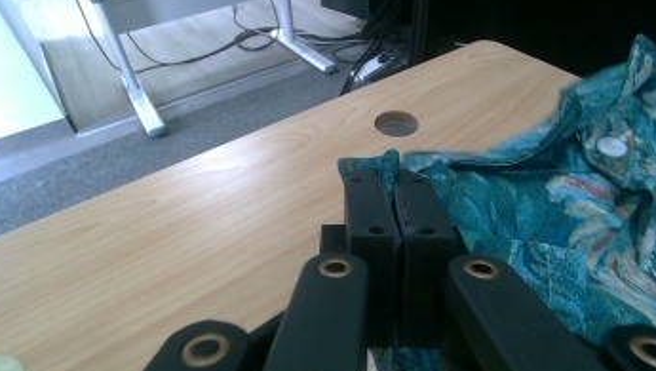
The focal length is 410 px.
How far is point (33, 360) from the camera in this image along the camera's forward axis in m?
0.285

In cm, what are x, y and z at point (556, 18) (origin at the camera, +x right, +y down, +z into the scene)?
(66.2, -48.6, 116.3)

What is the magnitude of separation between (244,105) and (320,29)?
75.0cm

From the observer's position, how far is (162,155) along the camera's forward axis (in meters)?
1.469

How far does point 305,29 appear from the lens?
2.166 m

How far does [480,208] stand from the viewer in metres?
0.175

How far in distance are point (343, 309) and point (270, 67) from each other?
1.929m

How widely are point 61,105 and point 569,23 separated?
1.729 meters

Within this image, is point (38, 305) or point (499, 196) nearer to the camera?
point (499, 196)

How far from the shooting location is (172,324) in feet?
0.978

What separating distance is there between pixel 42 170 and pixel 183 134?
0.475 meters

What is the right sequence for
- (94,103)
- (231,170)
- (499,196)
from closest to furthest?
(499,196)
(231,170)
(94,103)

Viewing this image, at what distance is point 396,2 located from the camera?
5.465ft

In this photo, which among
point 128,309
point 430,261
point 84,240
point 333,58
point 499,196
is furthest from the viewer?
point 333,58

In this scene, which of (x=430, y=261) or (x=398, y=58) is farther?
(x=398, y=58)

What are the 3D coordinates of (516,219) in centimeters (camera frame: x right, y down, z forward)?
(8.3, 1.5, 17.8)

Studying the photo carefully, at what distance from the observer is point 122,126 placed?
5.204ft

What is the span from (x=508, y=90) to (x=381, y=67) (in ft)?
4.446

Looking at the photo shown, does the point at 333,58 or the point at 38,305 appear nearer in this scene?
the point at 38,305

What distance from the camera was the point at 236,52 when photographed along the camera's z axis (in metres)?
2.013

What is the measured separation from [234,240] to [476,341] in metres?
0.308

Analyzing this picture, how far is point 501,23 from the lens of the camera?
134.1 centimetres

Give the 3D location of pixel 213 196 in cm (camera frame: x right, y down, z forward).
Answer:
(-10.6, 1.1, 39.1)
